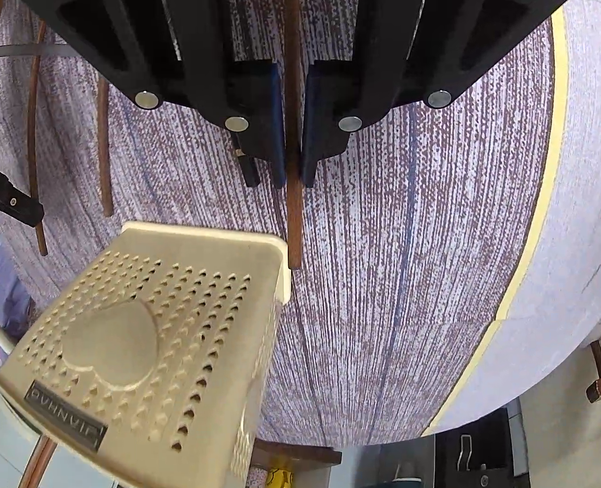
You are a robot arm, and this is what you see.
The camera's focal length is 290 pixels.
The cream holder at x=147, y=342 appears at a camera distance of 10.8 cm.
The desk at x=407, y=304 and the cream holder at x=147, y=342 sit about 16.7 cm from each other.
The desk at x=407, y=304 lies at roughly 19.4 cm from the camera.
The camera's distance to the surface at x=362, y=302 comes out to 20.1 cm.
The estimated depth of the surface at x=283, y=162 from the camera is 10.1 cm.
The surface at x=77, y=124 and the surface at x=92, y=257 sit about 13.3 cm from each other.
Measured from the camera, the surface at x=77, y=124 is 14.5 cm away.
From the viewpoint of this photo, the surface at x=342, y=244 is 17.4 cm away.
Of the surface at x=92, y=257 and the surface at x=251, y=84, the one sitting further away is the surface at x=92, y=257.
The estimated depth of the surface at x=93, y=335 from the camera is 10.6 cm.
